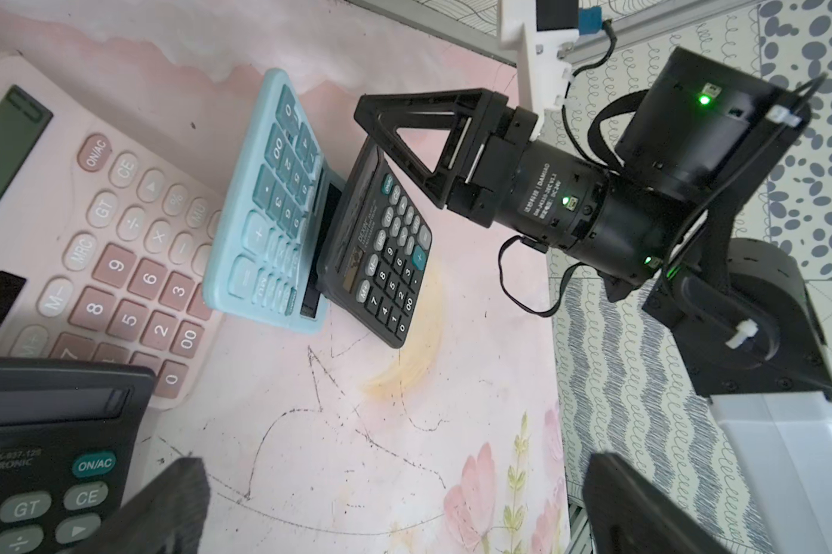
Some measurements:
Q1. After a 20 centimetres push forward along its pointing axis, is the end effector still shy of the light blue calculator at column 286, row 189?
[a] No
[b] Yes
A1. a

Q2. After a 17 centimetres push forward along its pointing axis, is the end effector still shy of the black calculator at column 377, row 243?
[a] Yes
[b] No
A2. a

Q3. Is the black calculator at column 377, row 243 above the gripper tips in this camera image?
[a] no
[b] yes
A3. b

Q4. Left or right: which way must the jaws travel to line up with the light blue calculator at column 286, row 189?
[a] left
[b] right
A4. a

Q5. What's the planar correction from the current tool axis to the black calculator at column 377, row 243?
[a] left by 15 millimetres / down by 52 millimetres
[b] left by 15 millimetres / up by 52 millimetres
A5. a

